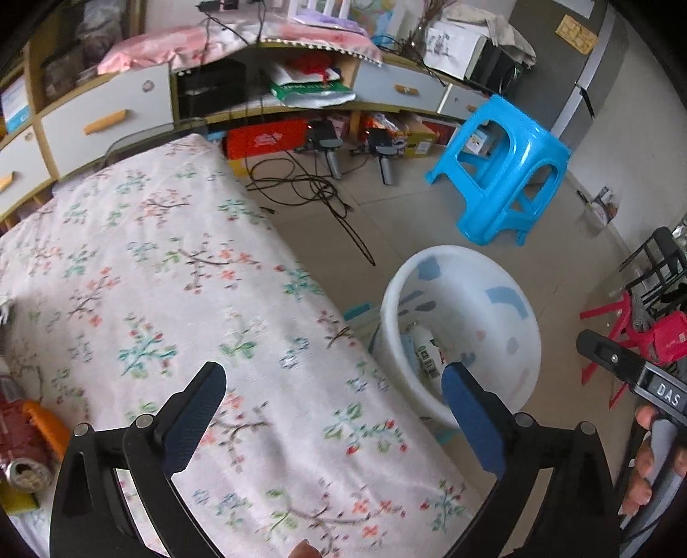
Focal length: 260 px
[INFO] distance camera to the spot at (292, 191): 74.1 centimeters.
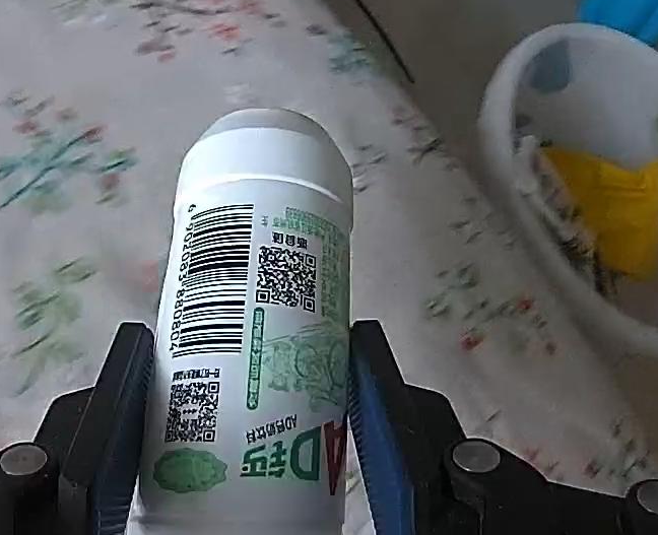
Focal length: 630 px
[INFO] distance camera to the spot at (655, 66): 32.7 centimeters.
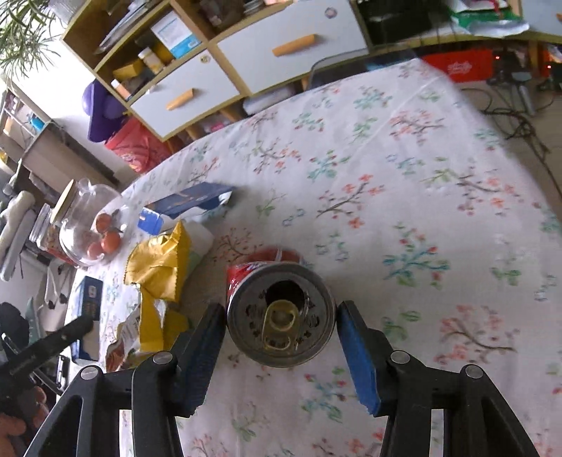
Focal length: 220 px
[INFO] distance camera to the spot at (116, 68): 53.8 centimeters.
